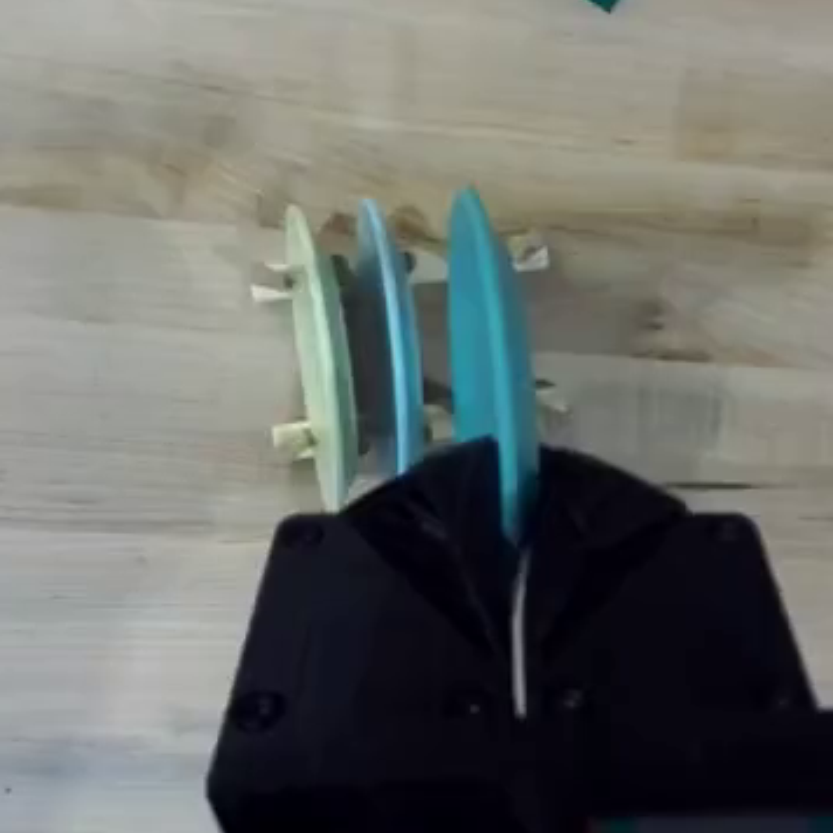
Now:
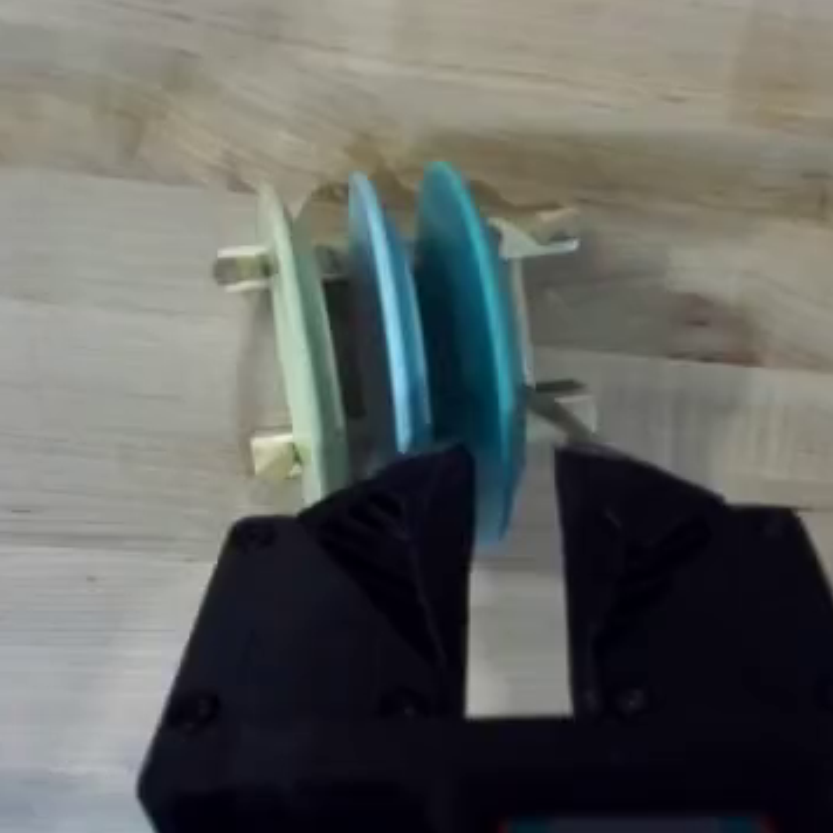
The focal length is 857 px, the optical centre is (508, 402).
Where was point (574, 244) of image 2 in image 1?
[544, 262]
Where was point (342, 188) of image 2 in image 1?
[351, 220]
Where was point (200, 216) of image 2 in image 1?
[233, 249]
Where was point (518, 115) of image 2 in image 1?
[495, 159]
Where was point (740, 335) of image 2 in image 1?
[691, 336]
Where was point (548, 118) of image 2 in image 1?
[520, 160]
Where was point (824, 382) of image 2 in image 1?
[766, 375]
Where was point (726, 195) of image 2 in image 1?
[672, 219]
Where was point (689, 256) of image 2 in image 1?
[643, 270]
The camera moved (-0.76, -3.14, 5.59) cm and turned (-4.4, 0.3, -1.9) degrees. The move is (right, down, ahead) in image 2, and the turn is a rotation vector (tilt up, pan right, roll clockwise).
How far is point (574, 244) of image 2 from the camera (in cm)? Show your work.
Match in image 1: (544, 262)
Lens distortion: small
Corrected for the turn = (544, 262) rotated by (4.4, -0.3, 1.9) degrees = (546, 195)
Disparity in y = 195 - 244 = -49 px
Pixels from centre = 195 - 402 = -207 px
Depth = (focal length · move down - pixels from centre · move ahead) / disparity = (857 · (-3.14) - (-207) · 5.59) / (-49) = (-2690.98 - (-1157.13)) / (-49) = -1533.85 / (-49) = 31.3 cm
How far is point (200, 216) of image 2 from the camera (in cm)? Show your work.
Match in image 1: (233, 249)
Lens distortion: small
Corrected for the turn = (233, 249) rotated by (4.4, -0.3, 1.9) degrees = (230, 170)
Disparity in y = 170 - 216 = -46 px
Pixels from centre = 170 - 402 = -232 px
Depth = (focal length · move down - pixels from centre · move ahead) / disparity = (857 · (-3.14) - (-232) · 5.59) / (-46) = (-2690.98 - (-1296.88)) / (-46) = -1394.1 / (-46) = 30.3 cm
